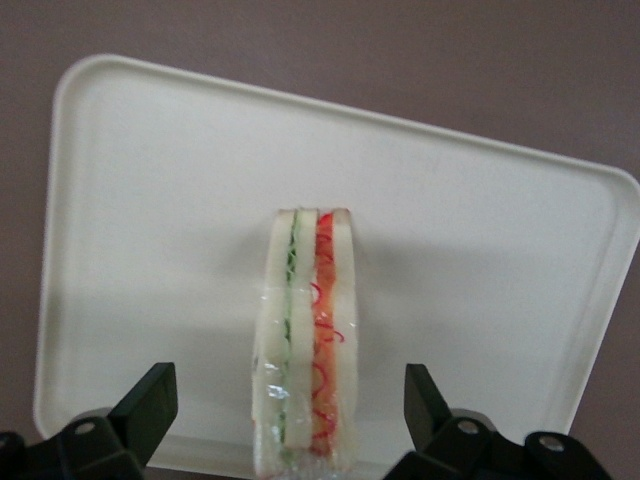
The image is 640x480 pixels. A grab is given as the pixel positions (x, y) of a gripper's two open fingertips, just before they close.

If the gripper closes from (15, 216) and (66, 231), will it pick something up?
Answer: No

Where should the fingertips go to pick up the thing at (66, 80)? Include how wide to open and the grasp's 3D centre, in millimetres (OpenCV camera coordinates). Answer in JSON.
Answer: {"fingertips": [[59, 30], [104, 109]], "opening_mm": 48, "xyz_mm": [-141, -103, 227]}

